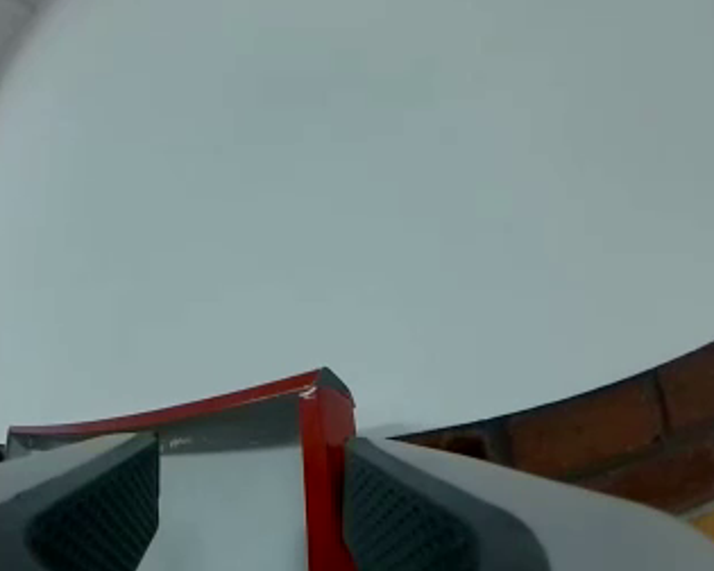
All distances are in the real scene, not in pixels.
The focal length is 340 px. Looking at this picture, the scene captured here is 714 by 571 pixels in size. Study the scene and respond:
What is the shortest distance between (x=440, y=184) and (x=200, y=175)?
0.161m

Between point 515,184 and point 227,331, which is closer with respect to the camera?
point 515,184

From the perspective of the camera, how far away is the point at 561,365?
0.130 meters

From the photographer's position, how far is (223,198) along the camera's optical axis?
203mm

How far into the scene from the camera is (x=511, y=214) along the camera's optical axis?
0.145 meters

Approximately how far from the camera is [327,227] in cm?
17.3

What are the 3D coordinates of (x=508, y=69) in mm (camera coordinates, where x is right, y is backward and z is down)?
(79, -151, -102)

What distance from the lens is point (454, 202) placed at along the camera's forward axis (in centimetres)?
15.3

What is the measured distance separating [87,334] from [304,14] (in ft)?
1.047

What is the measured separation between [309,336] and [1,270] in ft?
1.780

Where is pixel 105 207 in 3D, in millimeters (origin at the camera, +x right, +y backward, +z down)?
(-233, -258, -73)

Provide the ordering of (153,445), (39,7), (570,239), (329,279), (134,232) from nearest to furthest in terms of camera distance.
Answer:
(153,445), (570,239), (329,279), (134,232), (39,7)

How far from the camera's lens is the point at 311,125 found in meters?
0.186

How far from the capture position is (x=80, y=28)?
39.9 cm

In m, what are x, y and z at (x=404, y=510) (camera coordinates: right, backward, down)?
(0.014, -0.082, 0.057)

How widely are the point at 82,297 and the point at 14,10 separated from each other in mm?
1585

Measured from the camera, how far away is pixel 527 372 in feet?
0.439

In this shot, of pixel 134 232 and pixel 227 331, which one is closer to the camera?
pixel 227 331

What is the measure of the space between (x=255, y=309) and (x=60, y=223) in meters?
0.313

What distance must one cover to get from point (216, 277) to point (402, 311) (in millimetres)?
112

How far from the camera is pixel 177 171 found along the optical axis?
22.5 cm

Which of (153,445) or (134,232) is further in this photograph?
(134,232)

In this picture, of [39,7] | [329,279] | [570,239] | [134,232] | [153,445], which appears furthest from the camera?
[39,7]
